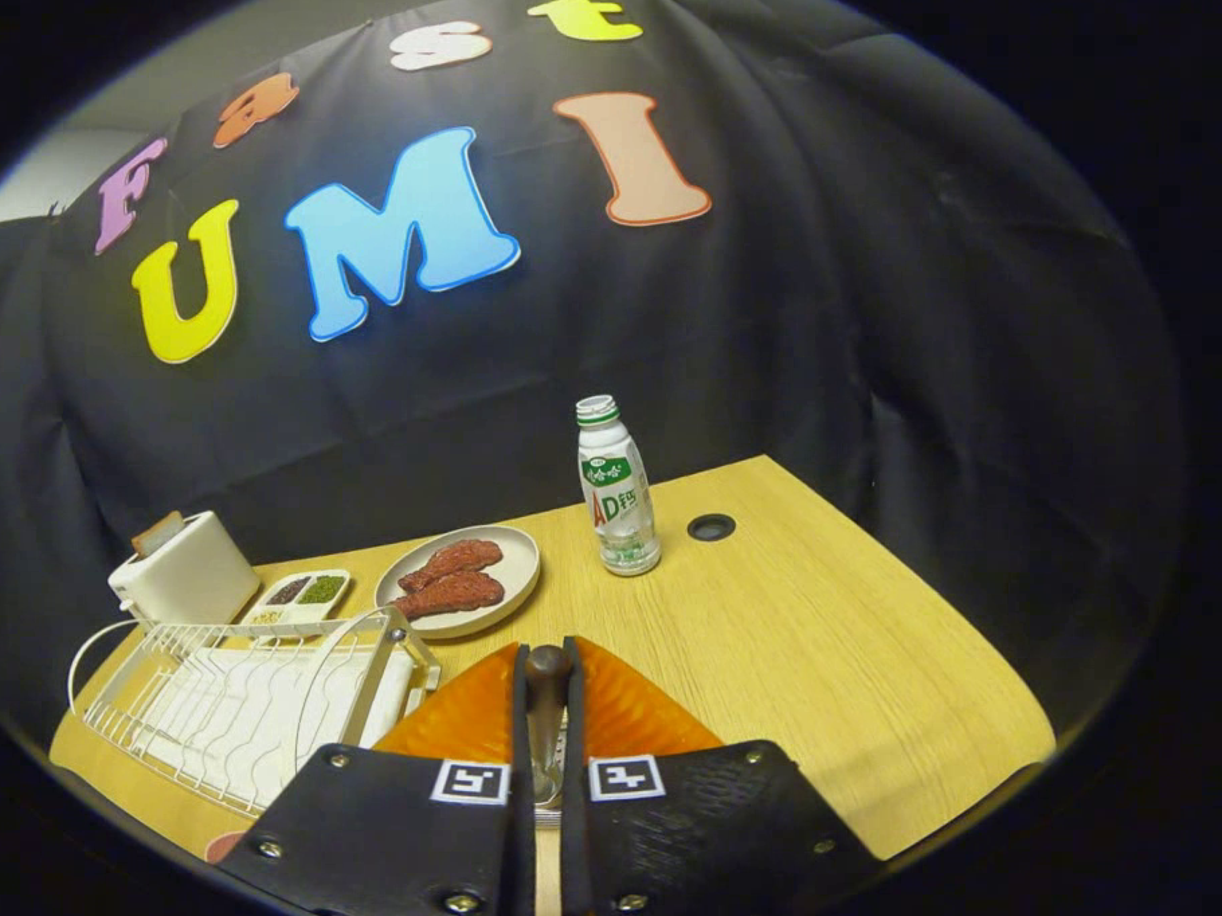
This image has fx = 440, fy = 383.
Is the bottle under 28 mm wide? True or false?
Answer: False
When the bottle is moved to the white dish rack at (222, 700), does it go right or left in the photo?
Answer: Left
Relative to the bottle, is the white dish rack at (222, 700) up or down in the image?
Answer: Down
